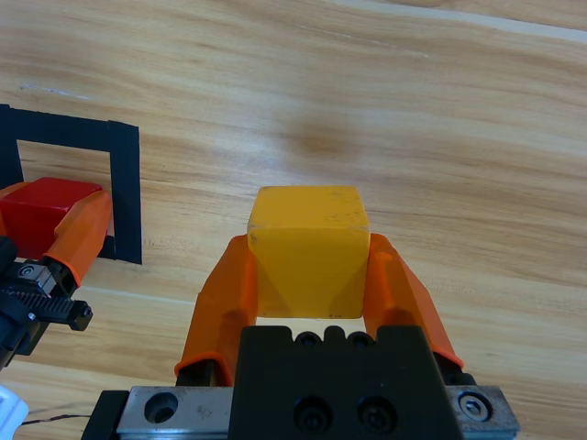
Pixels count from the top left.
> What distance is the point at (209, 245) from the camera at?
26.0 cm
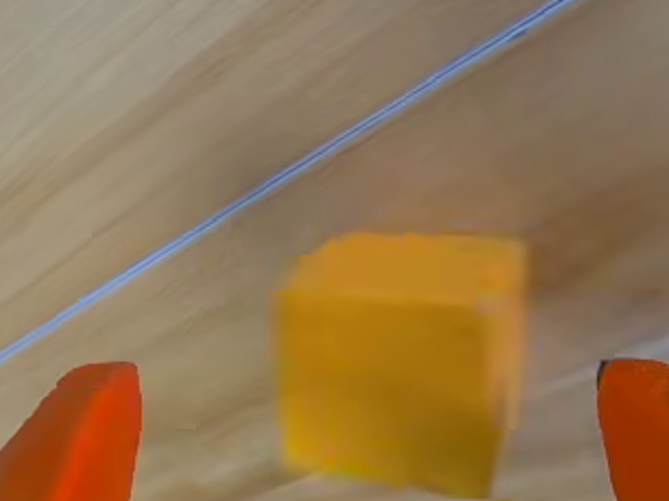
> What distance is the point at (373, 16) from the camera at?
17.0 cm
